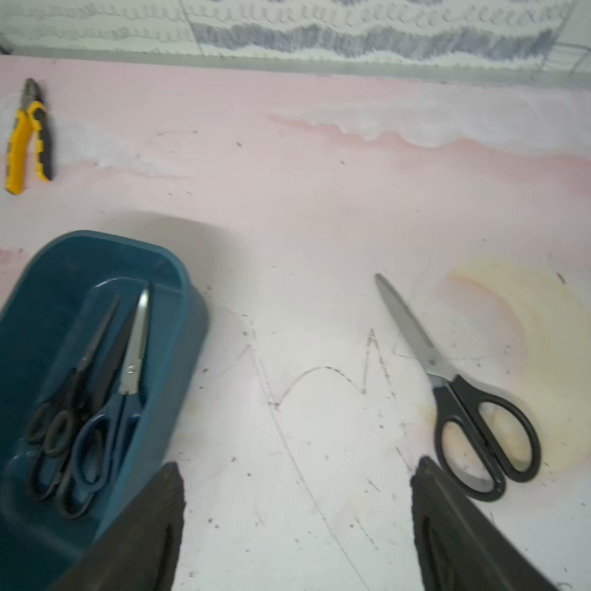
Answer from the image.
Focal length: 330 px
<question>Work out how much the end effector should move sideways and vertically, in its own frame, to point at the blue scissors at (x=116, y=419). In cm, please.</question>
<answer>The gripper should go 15.3 centimeters left and 13.1 centimeters down.</answer>
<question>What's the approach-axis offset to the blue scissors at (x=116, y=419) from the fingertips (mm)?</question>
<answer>I'd say 142 millimeters.</answer>
